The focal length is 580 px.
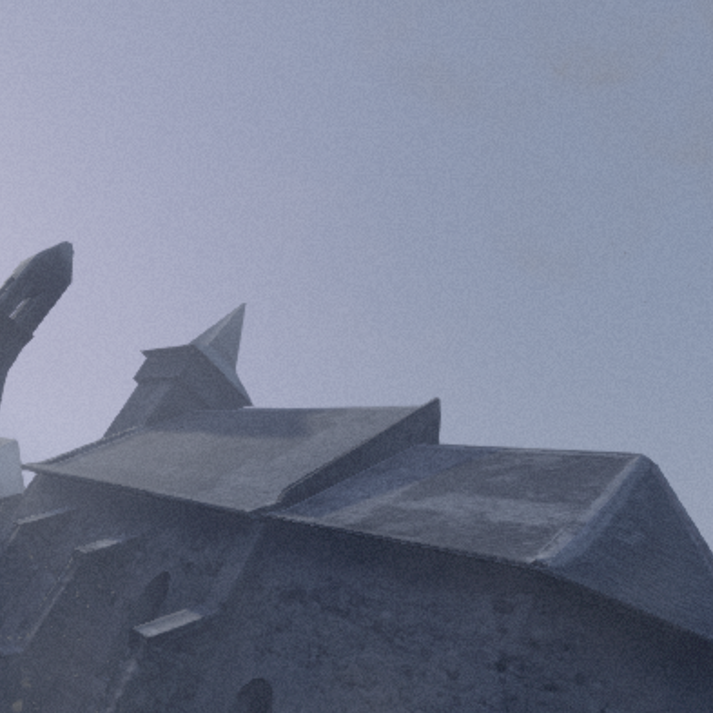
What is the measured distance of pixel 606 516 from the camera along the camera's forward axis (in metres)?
10.8

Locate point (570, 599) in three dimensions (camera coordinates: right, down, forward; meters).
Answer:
(3.21, 3.76, 8.89)

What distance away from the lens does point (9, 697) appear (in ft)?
38.1

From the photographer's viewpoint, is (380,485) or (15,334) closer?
(380,485)

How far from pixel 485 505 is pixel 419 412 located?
238 inches

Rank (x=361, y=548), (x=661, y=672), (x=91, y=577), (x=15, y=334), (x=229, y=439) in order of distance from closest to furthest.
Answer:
(x=661, y=672)
(x=361, y=548)
(x=91, y=577)
(x=15, y=334)
(x=229, y=439)

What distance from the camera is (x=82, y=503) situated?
57.1 ft

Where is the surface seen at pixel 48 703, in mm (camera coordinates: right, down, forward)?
(-7316, 8260, 12038)

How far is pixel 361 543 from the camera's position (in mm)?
11146

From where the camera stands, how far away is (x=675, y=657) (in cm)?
860

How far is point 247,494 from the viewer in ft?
45.2

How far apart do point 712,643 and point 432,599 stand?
151 inches

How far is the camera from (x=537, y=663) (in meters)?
8.34

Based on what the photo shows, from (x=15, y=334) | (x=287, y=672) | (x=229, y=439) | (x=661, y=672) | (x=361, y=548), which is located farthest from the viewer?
(x=229, y=439)

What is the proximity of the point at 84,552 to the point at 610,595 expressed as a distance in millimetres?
11693

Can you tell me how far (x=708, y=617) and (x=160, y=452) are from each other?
16.1 m

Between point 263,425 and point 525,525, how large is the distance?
38.6 feet

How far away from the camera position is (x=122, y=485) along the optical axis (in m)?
15.7

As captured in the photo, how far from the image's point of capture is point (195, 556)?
1288 cm

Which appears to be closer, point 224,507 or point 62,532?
point 224,507

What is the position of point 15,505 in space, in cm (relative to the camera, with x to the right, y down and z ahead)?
(-1280, 561, 1979)

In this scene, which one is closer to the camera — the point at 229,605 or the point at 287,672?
the point at 287,672

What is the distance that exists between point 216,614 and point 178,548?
2.62m
